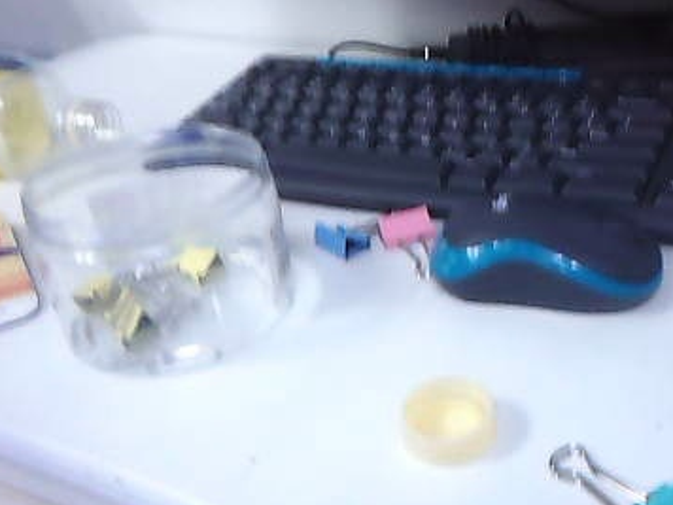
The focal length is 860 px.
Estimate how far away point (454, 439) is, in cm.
28.5
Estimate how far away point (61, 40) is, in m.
0.863
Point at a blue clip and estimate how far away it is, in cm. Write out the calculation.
Location: (341, 241)
Edge pixels: (315, 236), (366, 247)
Apparent size = sqrt((366 - 315)^2 + (247 - 236)^2) = 52 px
Physical size ≈ 2.6 cm
Distance = focal length * physical size / apparent size = 860 * 2.6 / 52 = 43.0 cm
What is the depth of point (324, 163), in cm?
45.6
